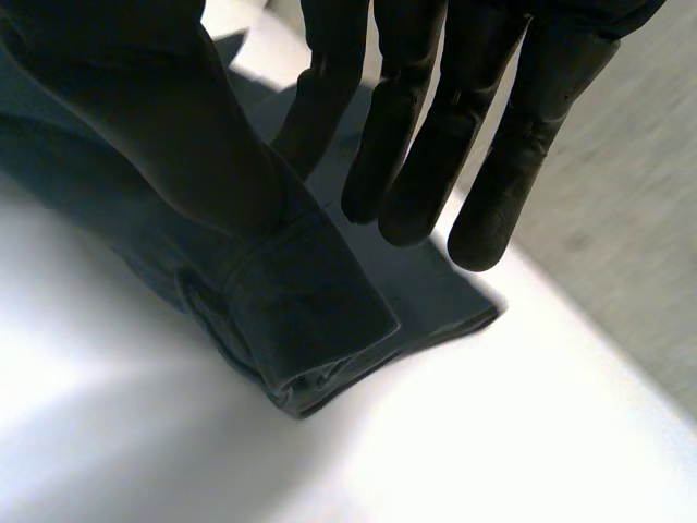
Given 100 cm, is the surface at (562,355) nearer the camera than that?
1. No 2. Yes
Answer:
2
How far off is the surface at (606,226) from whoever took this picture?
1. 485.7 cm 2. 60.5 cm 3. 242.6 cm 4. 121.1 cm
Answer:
2
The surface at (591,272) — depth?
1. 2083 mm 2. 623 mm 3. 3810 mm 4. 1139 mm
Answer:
2
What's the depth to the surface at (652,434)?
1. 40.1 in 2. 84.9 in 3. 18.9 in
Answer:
3
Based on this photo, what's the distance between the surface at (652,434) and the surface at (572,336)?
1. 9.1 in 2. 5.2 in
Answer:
2
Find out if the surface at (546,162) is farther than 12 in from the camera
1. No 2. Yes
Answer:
2
